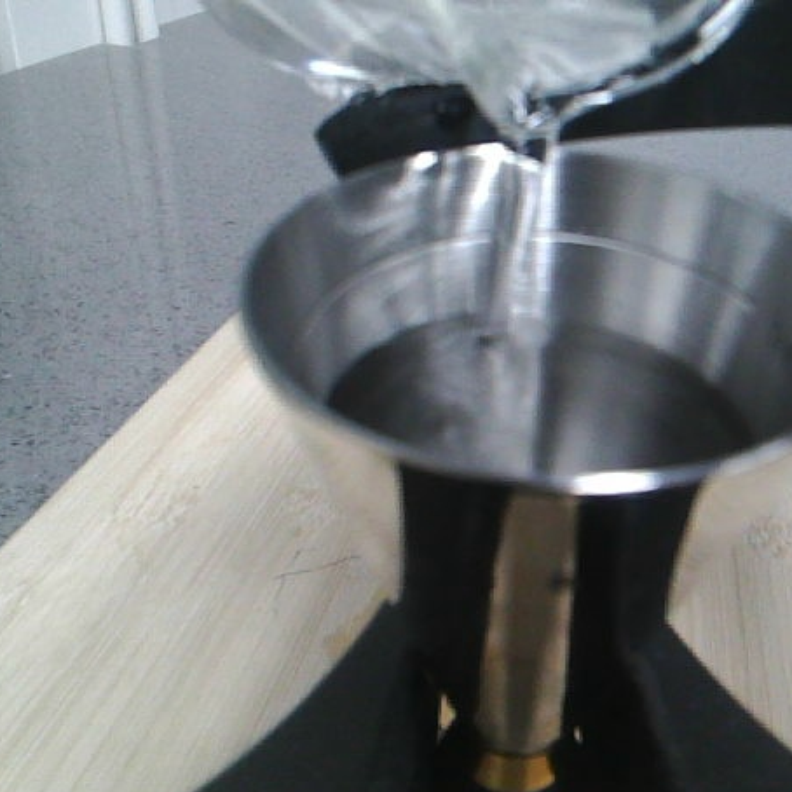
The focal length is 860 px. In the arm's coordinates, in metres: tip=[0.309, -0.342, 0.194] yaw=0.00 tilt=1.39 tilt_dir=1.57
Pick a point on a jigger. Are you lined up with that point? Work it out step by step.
Jigger: at (520, 436)
Spot straight below the gripper: (516, 628)
Gap right in the image ≈ -0.001 m
Gap up in the image ≈ -0.012 m (measured in the arm's xy plane; from this camera angle, the point appears above the landing spot)
Image right, in the arm's axes = (cos(yaw), sin(yaw)) = (cos(0.00), sin(0.00)) = (1.000, 0.000)
Image up, in the arm's axes = (-sin(yaw), cos(yaw)) = (0.000, 1.000)
Move = gap right × image right + gap up × image up = -0.001 × (1.000, 0.000) + (-0.012) × (0.000, 1.000) = (-0.001, -0.012) m
Goal = tip + move = (0.309, -0.342) + (-0.001, -0.012) = (0.308, -0.354) m
Distance to move = √((-0.001)² + (-0.012)²) = 0.012 m
Lined up (within 0.02 m)? 0.012 < 0.02, so yes
